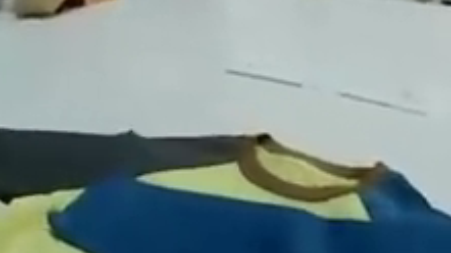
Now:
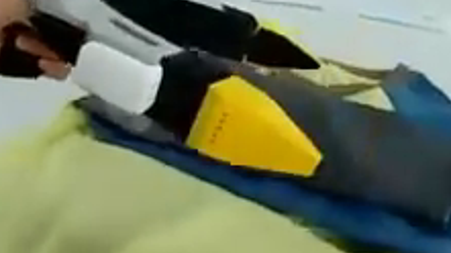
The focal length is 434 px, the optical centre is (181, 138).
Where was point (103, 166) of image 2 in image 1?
out of view
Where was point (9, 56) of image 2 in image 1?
moved
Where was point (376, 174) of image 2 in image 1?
out of view
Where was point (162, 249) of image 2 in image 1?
out of view
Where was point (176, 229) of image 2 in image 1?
out of view
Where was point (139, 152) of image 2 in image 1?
out of view
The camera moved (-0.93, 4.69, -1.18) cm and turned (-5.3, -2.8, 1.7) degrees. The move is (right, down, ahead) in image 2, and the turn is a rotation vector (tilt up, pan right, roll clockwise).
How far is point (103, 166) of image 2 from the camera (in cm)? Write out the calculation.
Same point in image 1: out of view, so can't triangulate
Estimated depth ≈ 30.3 cm
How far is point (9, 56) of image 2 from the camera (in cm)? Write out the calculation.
Same point in image 1: it moved, so can't triangulate
Estimated depth ≈ 21.6 cm
